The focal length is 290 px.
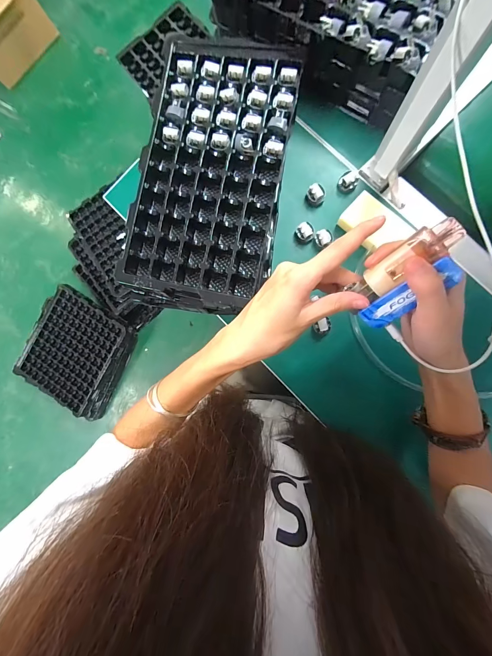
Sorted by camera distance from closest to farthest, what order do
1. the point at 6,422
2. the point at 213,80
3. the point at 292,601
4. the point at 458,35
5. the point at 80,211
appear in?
the point at 292,601 < the point at 458,35 < the point at 213,80 < the point at 80,211 < the point at 6,422

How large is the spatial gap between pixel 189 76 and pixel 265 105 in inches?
4.73

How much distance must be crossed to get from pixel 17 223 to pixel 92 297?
1.674 ft

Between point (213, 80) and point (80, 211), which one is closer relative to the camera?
point (213, 80)

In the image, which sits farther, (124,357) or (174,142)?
(124,357)

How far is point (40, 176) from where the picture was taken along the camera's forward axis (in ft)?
4.382

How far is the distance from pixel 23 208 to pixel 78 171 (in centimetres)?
29.4

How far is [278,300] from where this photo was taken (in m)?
0.241

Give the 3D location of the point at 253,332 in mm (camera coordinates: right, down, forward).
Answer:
(7, 4, 253)

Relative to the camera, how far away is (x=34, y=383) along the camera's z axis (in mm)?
1165

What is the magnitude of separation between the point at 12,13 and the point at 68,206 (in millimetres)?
771

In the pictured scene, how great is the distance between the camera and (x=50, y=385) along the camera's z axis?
1.150 meters

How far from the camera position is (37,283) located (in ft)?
4.234

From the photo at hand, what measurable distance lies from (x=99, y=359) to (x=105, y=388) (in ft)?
0.405

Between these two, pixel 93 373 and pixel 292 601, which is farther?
pixel 93 373

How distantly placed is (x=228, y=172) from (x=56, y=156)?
1.404m

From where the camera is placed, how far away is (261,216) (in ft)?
1.330

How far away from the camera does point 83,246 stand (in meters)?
1.116

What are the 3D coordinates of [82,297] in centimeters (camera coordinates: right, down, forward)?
(-65.3, -12.1, 114.2)

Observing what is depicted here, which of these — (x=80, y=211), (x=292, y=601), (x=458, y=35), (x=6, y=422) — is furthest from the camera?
(x=6, y=422)

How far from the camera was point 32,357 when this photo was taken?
1169mm

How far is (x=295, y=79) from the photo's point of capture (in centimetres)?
38.6

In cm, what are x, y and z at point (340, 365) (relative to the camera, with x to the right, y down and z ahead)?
(14.2, 5.7, 43.1)
